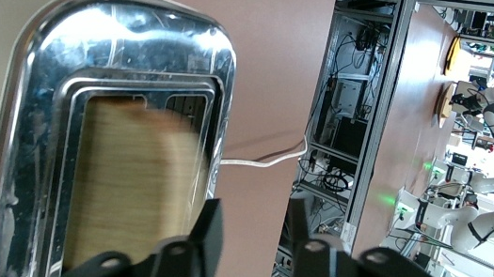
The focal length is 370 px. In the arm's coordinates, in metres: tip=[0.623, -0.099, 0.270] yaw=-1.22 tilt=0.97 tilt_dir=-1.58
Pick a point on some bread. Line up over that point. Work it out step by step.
Bread: at (131, 182)
Going straight down, the gripper lands at: (169, 171)
Error right in the picture ≈ -0.015 m
Error up in the picture ≈ -0.005 m
Picture right, in the arm's axes = (cos(yaw), sin(yaw)) = (cos(-1.22), sin(-1.22)) = (0.344, -0.939)
Picture up, in the arm's axes = (-sin(yaw), cos(yaw)) = (0.939, 0.344)
Move = error right × picture right + error up × picture up = -0.015 × (0.344, -0.939) + (-0.005) × (0.939, 0.344) = (-0.010, 0.012) m
Target = tip + move = (0.623, -0.099) + (-0.010, 0.012) = (0.613, -0.087) m
Length of the move = √((-0.010)² + 0.012²) = 0.016 m
Lined up before the move (within 0.02 m)? 0.016 < 0.02, so yes
